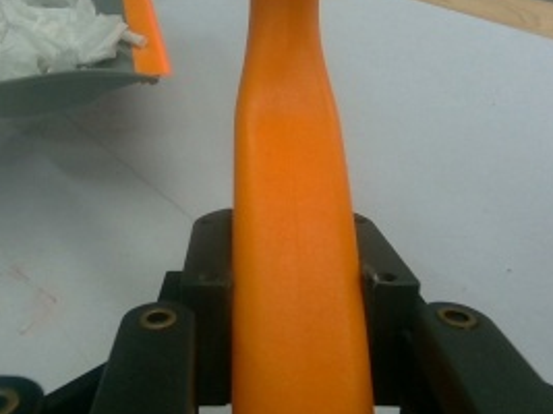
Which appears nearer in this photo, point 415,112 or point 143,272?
point 143,272

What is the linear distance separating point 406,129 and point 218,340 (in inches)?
10.14

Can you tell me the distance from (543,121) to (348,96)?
0.124m

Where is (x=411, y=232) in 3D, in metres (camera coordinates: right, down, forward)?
(0.072, 0.014, 0.248)

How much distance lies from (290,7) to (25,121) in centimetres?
30.0

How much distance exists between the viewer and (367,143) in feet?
0.972

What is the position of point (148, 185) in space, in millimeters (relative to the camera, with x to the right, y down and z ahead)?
(-82, -14, 282)

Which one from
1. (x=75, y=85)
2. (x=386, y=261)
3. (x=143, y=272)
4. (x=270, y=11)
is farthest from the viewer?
(x=143, y=272)

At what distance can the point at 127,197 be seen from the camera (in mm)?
275

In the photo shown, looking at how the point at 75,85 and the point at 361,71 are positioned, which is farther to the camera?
the point at 361,71

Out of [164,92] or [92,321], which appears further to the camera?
[164,92]

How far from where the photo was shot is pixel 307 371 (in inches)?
2.81

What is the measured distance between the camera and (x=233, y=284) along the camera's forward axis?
7.9 centimetres

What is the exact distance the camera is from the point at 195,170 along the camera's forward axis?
28.8cm

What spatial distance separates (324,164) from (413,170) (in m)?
0.203

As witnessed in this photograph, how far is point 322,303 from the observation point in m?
0.077

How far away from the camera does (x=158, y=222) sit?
261mm

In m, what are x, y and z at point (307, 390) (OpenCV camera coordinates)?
(0.005, 0.029, 0.070)

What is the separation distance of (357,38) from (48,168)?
0.866 ft

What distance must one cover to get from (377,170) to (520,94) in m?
0.126

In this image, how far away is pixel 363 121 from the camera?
312 millimetres

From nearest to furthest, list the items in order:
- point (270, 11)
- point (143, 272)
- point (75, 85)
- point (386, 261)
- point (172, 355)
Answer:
1. point (172, 355)
2. point (386, 261)
3. point (270, 11)
4. point (75, 85)
5. point (143, 272)

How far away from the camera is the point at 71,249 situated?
0.250m
